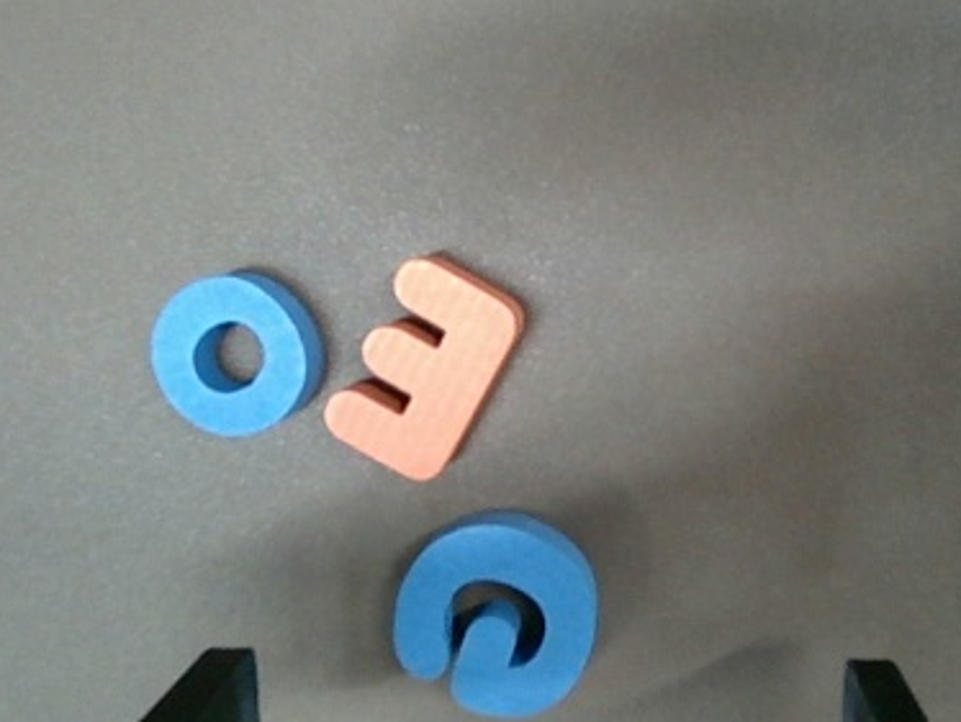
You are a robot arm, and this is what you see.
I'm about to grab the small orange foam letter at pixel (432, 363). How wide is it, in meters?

Maybe 0.020 meters.

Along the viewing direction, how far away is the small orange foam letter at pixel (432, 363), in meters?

0.152 meters, roughly.

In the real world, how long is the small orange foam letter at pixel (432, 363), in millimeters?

About 32 millimeters.

